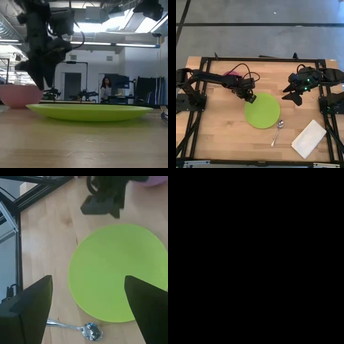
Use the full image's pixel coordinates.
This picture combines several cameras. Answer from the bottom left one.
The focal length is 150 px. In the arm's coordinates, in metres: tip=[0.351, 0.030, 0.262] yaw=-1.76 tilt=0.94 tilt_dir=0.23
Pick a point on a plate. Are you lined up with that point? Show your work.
Plate: at (120, 271)
Spot straight below the gripper: (141, 320)
Error right in the picture ≈ -0.029 m
Error up in the picture ≈ 0.115 m
Picture right, in the arm's axes = (cos(yaw), sin(yaw)) = (cos(-1.76), sin(-1.76)) = (-0.188, -0.982)
Picture up, in the arm's axes = (-sin(yaw), cos(yaw)) = (0.982, -0.188)
Move = error right × picture right + error up × picture up = -0.029 × (-0.188, -0.982) + 0.115 × (0.982, -0.188) = (0.118, 0.007) m
New position = tip + move = (0.351, 0.030) + (0.118, 0.007) = (0.469, 0.037) m
Length of the move = √(0.118² + 0.007²) = 0.118 m
Lined up (within 0.02 m)? 0.118 ≥ 0.02, so no
